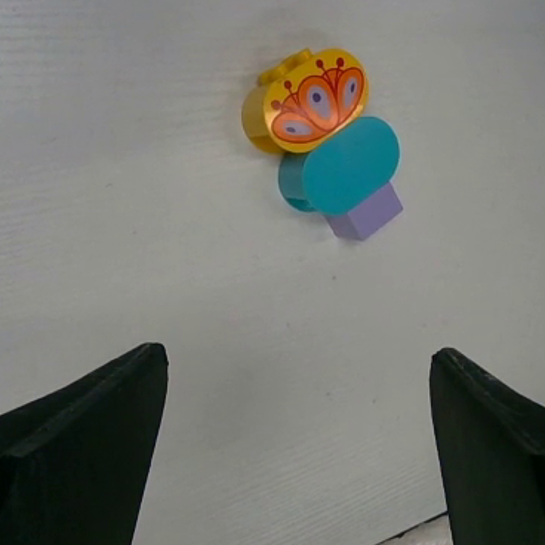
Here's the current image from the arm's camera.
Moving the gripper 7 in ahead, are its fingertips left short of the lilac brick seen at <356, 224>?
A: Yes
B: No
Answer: B
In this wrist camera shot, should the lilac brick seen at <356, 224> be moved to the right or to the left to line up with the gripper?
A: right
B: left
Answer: B
